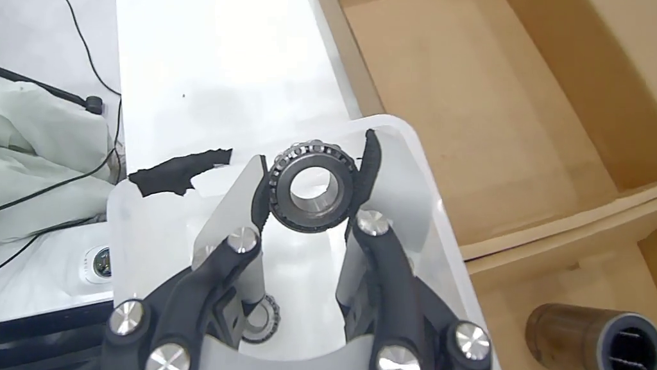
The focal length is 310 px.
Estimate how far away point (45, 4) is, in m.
1.16
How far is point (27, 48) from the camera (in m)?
1.09
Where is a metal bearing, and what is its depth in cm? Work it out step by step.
Position in the image: (305, 215)
Edge pixels: (303, 232), (319, 140)
Size in pixels = √((319 - 303)² + (232 - 140)²) = 93 px
Actual size ≈ 3.6 cm
Depth = focal length × actual size / size in pixels = 310 × 3.6 / 93 = 12.0 cm
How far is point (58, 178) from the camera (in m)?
0.56
